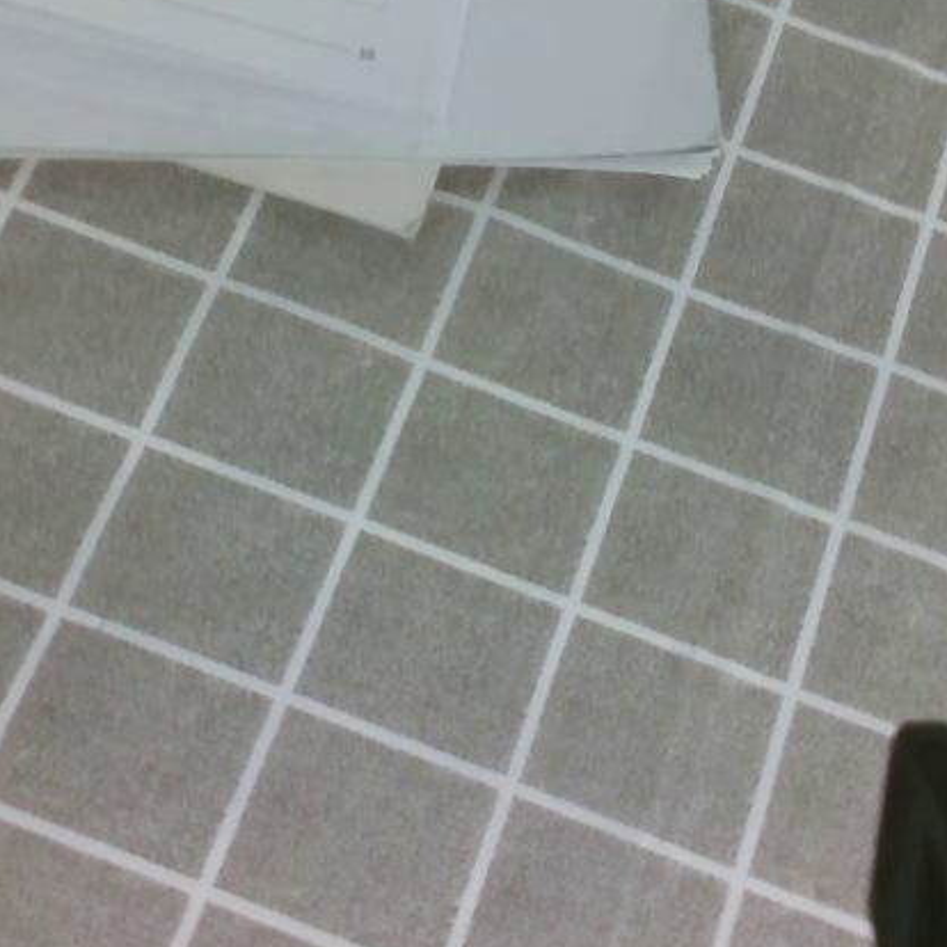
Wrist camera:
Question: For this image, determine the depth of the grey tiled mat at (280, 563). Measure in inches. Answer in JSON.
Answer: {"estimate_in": 11.4}

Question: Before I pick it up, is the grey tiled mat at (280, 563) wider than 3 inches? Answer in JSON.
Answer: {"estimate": false}

